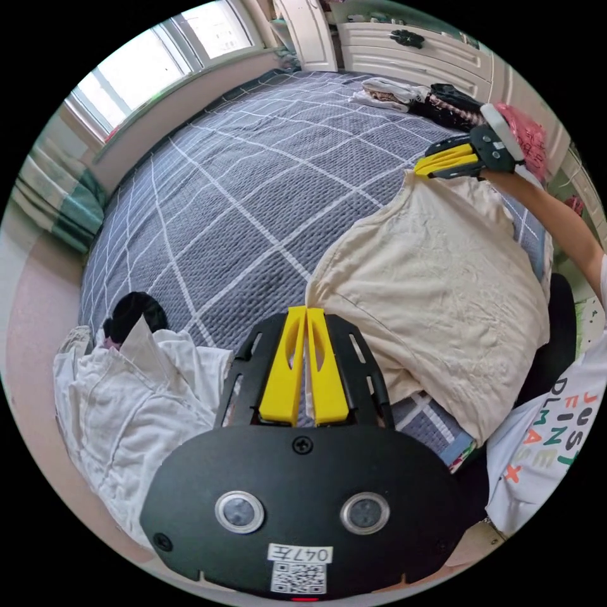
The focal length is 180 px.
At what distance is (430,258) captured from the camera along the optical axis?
0.235 metres

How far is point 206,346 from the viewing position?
25.9 centimetres

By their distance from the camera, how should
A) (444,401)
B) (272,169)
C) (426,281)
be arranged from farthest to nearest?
(272,169), (426,281), (444,401)

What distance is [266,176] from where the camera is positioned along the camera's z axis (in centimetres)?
34.0

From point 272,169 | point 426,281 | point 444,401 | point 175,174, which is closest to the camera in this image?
point 444,401

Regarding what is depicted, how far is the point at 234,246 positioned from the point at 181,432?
327mm

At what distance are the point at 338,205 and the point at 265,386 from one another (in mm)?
317

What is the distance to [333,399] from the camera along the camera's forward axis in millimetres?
67

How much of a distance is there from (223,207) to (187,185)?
0.252m

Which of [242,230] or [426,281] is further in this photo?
[242,230]

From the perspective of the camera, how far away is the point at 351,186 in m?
0.295

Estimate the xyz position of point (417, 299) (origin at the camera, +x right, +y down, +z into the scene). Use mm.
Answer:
(158, -14, 221)

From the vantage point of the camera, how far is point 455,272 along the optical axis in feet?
0.726

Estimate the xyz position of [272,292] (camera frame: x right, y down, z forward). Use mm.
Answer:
(-51, -25, 265)

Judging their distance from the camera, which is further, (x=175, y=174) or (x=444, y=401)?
(x=175, y=174)

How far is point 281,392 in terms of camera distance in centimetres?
6.9

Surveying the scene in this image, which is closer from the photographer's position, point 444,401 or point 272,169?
point 444,401

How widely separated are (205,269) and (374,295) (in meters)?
0.295

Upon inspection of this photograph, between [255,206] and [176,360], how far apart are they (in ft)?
1.059

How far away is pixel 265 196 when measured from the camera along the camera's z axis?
0.323 metres

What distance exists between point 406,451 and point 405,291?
0.223m

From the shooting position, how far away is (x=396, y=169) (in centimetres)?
29.3

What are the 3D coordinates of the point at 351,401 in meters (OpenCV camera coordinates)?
(0.019, 0.038, 0.066)
